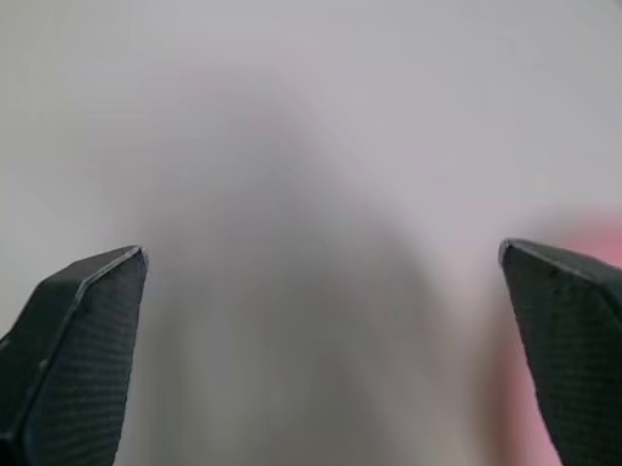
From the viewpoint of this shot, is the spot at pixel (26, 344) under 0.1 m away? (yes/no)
Yes.
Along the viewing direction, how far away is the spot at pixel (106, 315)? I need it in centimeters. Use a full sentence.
The z-distance from the camera to the spot at pixel (106, 315) is 7.8 cm.
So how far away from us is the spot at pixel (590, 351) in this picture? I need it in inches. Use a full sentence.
The distance between the lens and the spot at pixel (590, 351) is 3.0 in.
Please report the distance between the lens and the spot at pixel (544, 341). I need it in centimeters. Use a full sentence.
The spot at pixel (544, 341) has a depth from the camera of 8.9 cm.
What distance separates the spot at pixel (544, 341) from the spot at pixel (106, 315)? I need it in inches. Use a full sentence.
A straight line from the spot at pixel (544, 341) to the spot at pixel (106, 315) would be 2.6 in long.
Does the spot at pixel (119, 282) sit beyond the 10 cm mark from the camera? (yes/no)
No.
